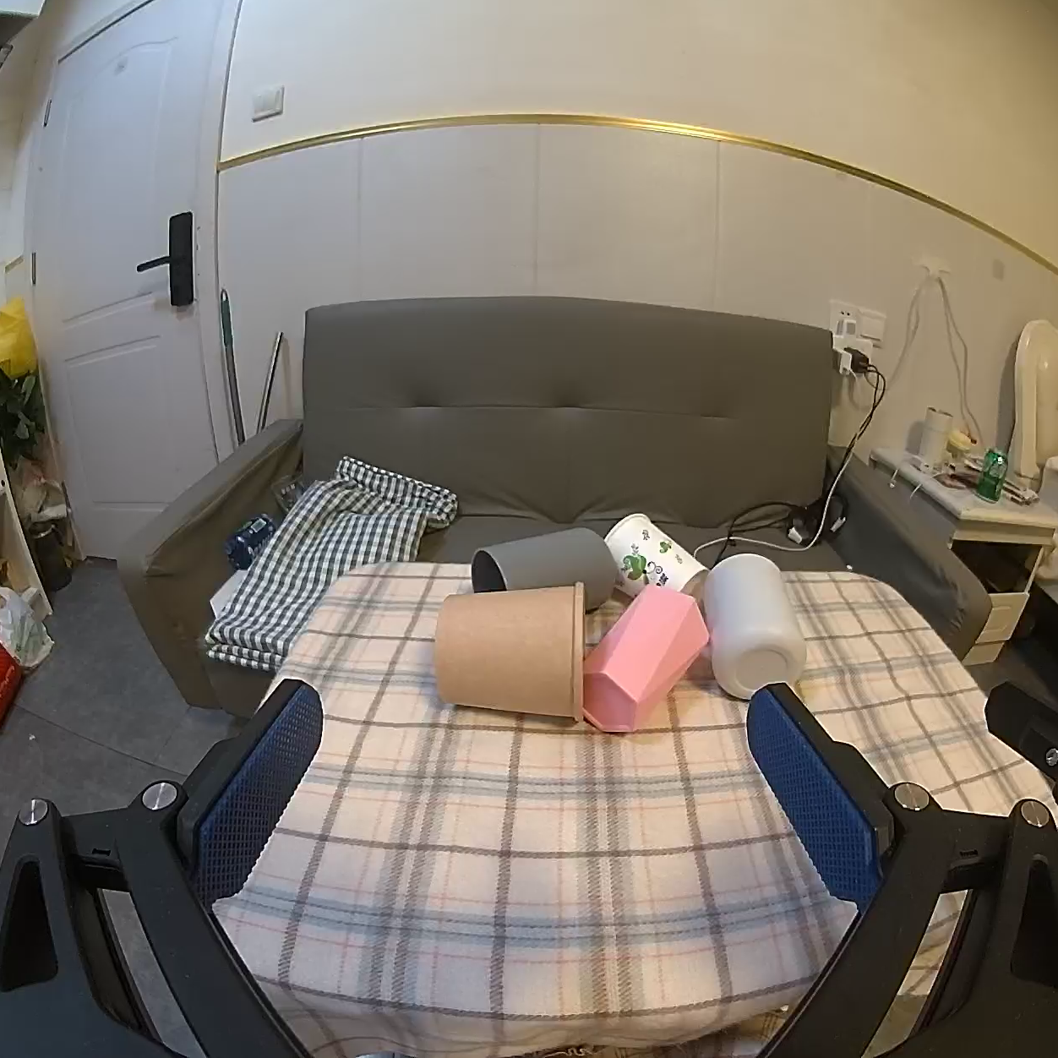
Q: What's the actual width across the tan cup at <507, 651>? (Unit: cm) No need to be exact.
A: Measured across, the tan cup at <507, 651> comes to 9 centimeters.
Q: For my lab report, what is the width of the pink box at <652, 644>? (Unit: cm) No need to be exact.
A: The width across the pink box at <652, 644> works out to 5 centimeters.
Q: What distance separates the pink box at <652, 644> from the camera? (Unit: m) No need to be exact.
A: The distance from the camera to the pink box at <652, 644> is 0.32 meters.
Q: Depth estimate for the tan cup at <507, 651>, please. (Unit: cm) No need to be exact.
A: Relative to the camera, the tan cup at <507, 651> sits at a depth of 30 centimeters.
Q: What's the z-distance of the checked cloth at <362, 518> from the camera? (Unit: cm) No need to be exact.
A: The distance between the lens and the checked cloth at <362, 518> is 90 centimeters.
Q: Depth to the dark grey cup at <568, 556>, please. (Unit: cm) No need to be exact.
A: The camera sees the dark grey cup at <568, 556> at a depth of 40 centimeters.
